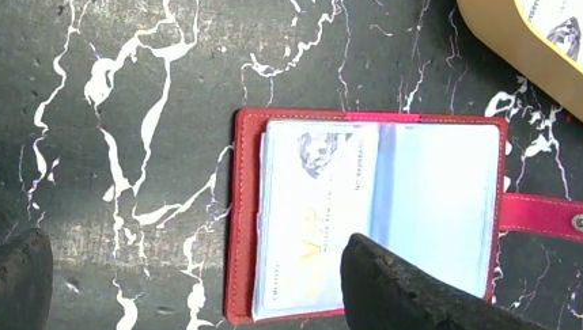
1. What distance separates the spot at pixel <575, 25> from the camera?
About 12.3 in from the camera.
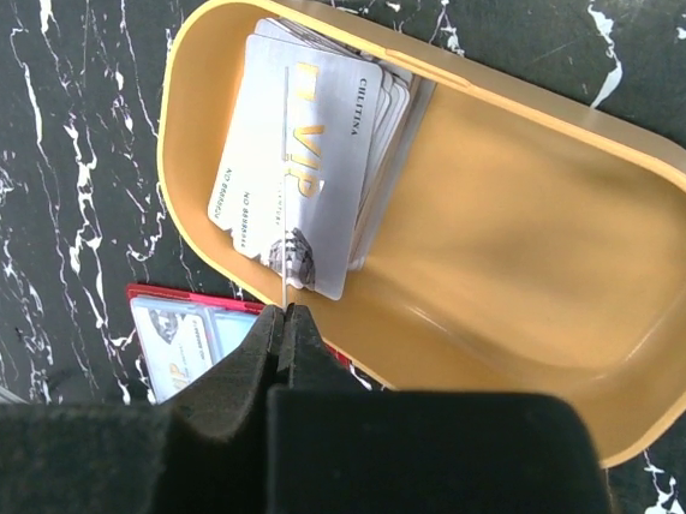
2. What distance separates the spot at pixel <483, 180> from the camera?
About 7.2 in from the camera.
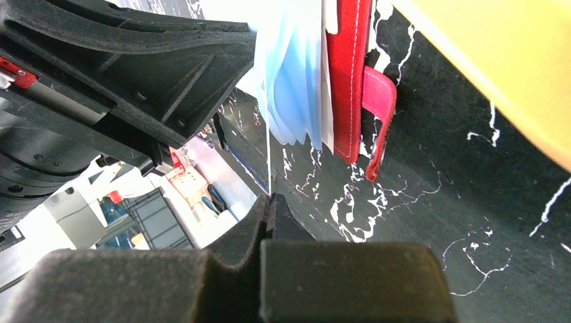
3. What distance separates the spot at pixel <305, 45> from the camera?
About 5.4 in from the camera.
